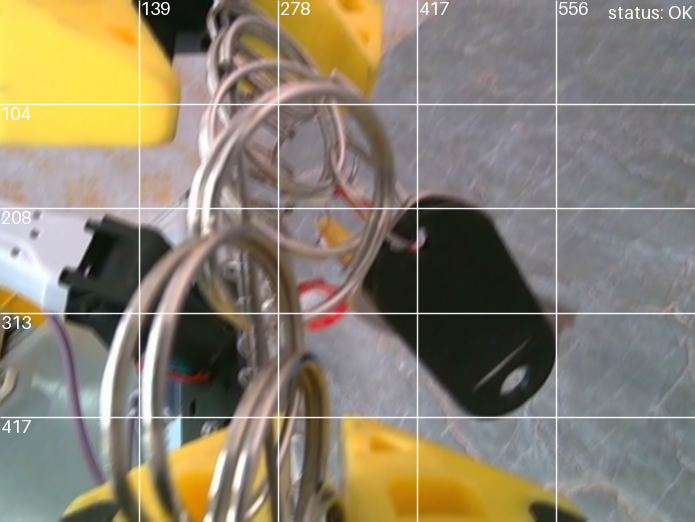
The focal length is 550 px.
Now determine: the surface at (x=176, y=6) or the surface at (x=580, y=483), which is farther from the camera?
the surface at (x=580, y=483)

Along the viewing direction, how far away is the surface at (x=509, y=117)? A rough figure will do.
about 438mm

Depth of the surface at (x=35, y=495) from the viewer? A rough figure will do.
about 555mm

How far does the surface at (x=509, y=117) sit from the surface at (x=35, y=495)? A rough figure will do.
about 584mm

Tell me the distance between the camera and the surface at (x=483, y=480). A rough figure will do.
about 71mm

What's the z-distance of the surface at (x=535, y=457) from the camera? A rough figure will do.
about 286mm

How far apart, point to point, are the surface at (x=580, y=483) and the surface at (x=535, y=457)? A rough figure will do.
about 24mm

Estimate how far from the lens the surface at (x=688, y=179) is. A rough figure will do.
about 318mm

